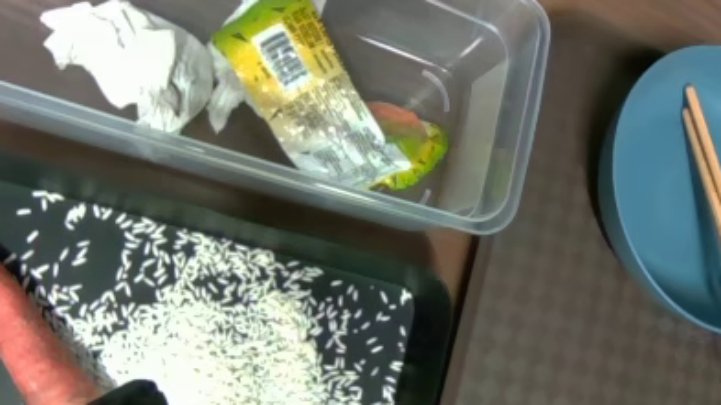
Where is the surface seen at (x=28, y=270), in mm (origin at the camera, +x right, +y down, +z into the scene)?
(-167, 34, 327)

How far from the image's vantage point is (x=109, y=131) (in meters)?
0.273

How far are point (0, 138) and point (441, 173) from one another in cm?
24.1

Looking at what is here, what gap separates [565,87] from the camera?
0.415 meters

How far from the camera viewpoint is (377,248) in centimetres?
36.7

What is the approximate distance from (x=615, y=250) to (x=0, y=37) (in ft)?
1.251

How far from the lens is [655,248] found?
0.405 meters

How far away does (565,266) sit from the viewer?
0.392m

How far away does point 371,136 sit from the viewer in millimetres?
329

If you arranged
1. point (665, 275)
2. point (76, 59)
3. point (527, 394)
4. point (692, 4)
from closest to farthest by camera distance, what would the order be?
point (76, 59)
point (527, 394)
point (665, 275)
point (692, 4)

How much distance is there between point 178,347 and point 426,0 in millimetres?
231

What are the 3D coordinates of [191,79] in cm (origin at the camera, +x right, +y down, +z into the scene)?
(-8.6, -6.4, 32.2)

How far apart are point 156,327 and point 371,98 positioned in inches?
7.15

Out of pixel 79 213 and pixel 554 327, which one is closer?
pixel 79 213

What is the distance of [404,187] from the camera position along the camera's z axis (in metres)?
0.355

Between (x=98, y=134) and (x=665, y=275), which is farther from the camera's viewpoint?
(x=665, y=275)

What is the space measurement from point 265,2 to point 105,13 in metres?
0.079

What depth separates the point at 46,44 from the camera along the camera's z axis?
0.328 metres

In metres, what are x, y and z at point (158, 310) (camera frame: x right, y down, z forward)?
(-0.106, 0.058, 0.336)

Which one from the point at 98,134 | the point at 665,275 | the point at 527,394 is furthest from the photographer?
the point at 665,275

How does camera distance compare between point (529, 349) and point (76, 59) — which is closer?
point (76, 59)

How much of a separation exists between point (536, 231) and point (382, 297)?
11.5 centimetres

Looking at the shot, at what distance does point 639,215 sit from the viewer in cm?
40.6
